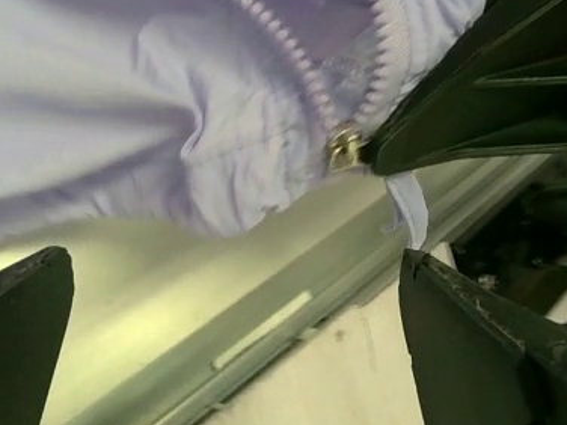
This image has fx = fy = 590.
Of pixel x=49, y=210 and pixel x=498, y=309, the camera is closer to pixel x=498, y=309.
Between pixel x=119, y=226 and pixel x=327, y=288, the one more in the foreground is pixel x=119, y=226.
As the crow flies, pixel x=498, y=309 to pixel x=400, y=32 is 8.3 centimeters.
